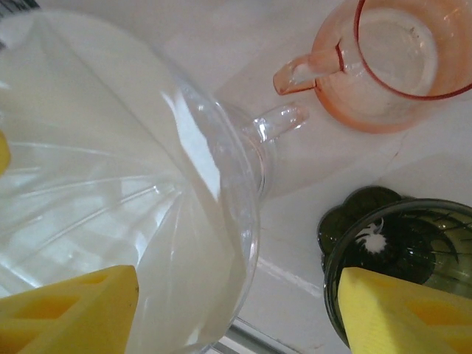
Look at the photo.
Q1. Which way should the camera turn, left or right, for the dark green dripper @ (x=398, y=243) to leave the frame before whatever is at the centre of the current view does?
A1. left

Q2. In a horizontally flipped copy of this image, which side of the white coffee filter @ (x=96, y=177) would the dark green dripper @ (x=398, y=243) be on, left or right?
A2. left

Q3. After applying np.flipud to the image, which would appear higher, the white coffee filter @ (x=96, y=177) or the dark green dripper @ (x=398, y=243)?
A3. the dark green dripper

